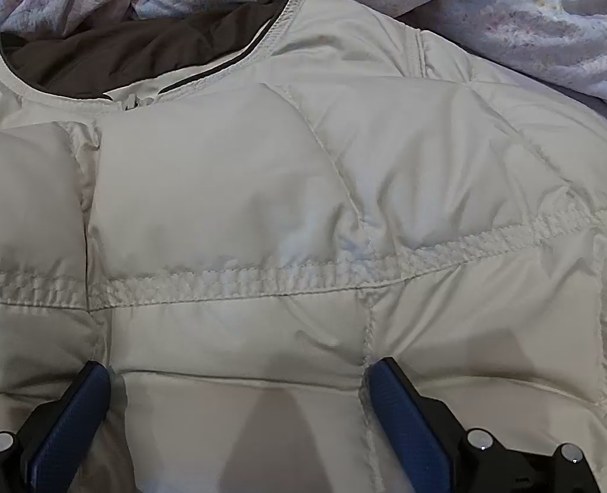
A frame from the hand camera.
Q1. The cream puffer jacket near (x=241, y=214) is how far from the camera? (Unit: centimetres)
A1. Estimated at 10.4 cm.

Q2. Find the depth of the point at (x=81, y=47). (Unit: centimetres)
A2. It's roughly 15.9 cm from the lens.

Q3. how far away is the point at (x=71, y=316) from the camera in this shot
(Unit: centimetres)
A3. I'd estimate 8.6 cm.

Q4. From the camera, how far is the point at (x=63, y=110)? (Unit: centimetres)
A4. It's 13.5 cm away.

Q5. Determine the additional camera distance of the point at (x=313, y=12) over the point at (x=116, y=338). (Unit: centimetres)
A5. by 8.0 cm

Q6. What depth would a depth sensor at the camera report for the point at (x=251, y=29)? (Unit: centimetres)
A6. Maybe 17.8 cm.

